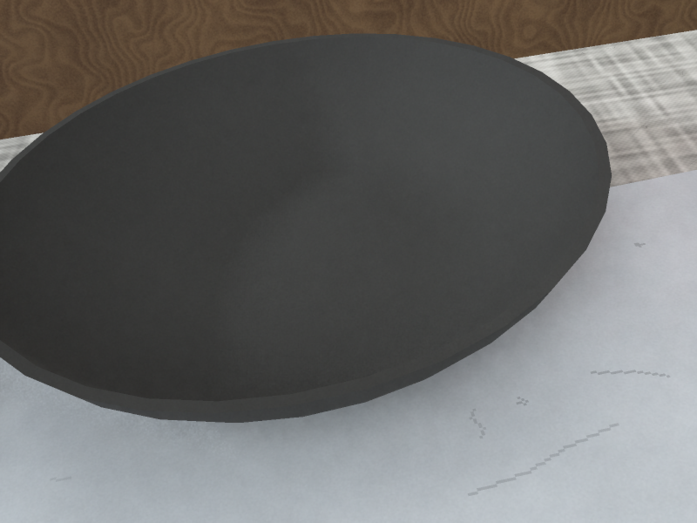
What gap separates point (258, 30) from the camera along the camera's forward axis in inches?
24.07

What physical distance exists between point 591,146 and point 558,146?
17mm

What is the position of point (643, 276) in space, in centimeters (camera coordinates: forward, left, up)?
(21.7, -8.0, -0.4)

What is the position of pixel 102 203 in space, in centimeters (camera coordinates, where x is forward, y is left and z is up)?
(25.3, 7.8, 1.8)

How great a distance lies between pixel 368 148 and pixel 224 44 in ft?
1.251

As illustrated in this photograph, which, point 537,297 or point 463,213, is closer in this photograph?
point 537,297

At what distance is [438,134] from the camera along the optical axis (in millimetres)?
263

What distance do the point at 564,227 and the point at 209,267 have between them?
0.104 metres

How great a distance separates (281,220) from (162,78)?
0.070 metres

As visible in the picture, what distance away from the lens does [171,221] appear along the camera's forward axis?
25.9 centimetres

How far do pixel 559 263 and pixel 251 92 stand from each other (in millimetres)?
151

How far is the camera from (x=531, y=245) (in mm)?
208

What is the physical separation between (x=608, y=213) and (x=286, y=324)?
0.341 ft

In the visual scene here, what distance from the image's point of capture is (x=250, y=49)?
282mm

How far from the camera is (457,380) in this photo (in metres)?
0.197

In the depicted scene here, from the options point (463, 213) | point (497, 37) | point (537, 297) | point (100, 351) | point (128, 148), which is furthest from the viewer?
point (497, 37)

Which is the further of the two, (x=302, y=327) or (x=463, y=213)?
(x=463, y=213)

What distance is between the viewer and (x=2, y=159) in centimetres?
32.0

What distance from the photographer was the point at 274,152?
278 mm

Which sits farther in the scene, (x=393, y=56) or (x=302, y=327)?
(x=393, y=56)

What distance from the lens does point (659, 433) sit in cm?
17.7

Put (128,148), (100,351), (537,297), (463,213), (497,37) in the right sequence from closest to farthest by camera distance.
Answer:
(537,297) → (100,351) → (463,213) → (128,148) → (497,37)

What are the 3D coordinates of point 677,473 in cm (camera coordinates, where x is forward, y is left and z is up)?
(16.9, -7.0, -4.5)
